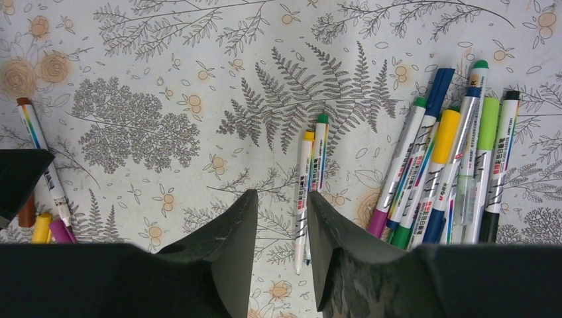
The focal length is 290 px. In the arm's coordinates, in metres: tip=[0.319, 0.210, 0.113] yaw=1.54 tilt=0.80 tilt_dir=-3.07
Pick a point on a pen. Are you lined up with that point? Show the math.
Pen: at (509, 105)
Where the gripper would land if it went straight down: (296, 172)
Offset right in the image ~ 0.170 m
Offset up in the image ~ 0.056 m
Image right, in the arm's axes = (cos(yaw), sin(yaw)) = (cos(1.54), sin(1.54)) = (0.031, 1.000)
Image up, in the arm's axes = (-sin(yaw), cos(yaw)) = (-1.000, 0.031)
Move = offset right * image right + offset up * image up = 0.170 * (0.031, 1.000) + 0.056 * (-1.000, 0.031) = (-0.051, 0.172) m
New position = tip + move = (0.319, 0.210) + (-0.051, 0.172) = (0.268, 0.382) m
Length of the move = sqrt((-0.051)**2 + 0.172**2) = 0.179 m
Lined up (within 0.02 m)? 0.179 >= 0.02, so no
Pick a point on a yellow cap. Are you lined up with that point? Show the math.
Yellow cap: at (451, 116)
Where the gripper would land if it went straight down: (296, 172)
Offset right in the image ~ 0.122 m
Offset up in the image ~ 0.048 m
Image right, in the arm's axes = (cos(yaw), sin(yaw)) = (cos(1.54), sin(1.54)) = (0.031, 1.000)
Image up, in the arm's axes = (-sin(yaw), cos(yaw)) = (-1.000, 0.031)
Move = offset right * image right + offset up * image up = 0.122 * (0.031, 1.000) + 0.048 * (-1.000, 0.031) = (-0.044, 0.123) m
New position = tip + move = (0.319, 0.210) + (-0.044, 0.123) = (0.275, 0.333) m
Length of the move = sqrt((-0.044)**2 + 0.123**2) = 0.131 m
Lined up (within 0.02 m)? 0.131 >= 0.02, so no
